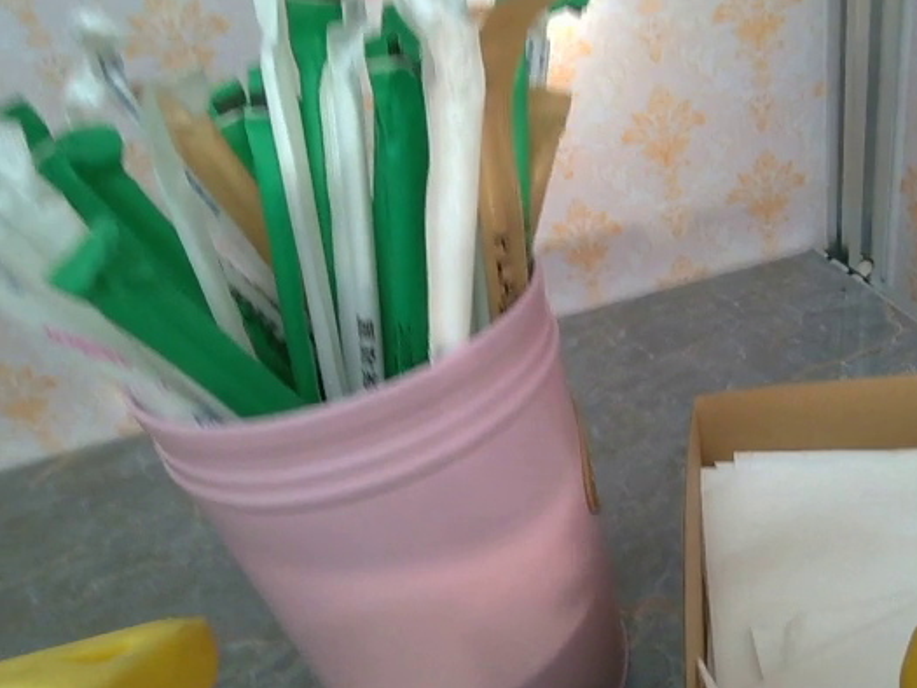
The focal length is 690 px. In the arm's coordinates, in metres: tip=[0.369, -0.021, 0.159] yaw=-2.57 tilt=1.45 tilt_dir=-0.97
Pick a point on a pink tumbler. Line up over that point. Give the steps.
Pink tumbler: pixel (409, 524)
Spot straight below the gripper: below the picture
Gap right in the picture: about -0.039 m
Gap up in the picture: about 0.052 m
Picture right, in the arm's axes = (cos(yaw), sin(yaw)) = (cos(-2.57), sin(-2.57)) = (-0.841, -0.541)
Picture up, in the arm's axes = (-sin(yaw), cos(yaw)) = (0.541, -0.841)
Move = gap right * picture right + gap up * picture up = -0.039 * (-0.841, -0.541) + 0.052 * (0.541, -0.841) = (0.061, -0.023) m
Goal = tip + move = (0.369, -0.021) + (0.061, -0.023) = (0.430, -0.044) m
Distance to move = sqrt(0.061^2 + (-0.023)^2) = 0.065 m
Lined up to begin with (within 0.02 m)? 0.065 >= 0.02, so no
